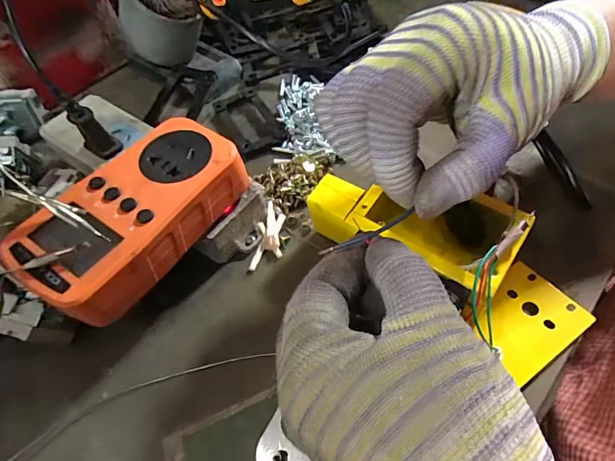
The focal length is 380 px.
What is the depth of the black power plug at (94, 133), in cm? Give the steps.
Edge pixels: (66, 105), (114, 157)
True span ≈ 4.8 cm
Span in the image = √((114 − 66)² + (157 − 105)²) = 71 px
Distance from the camera = focal length × true span ÷ span in the image = 380 × 4.8 ÷ 71 = 25.7 cm
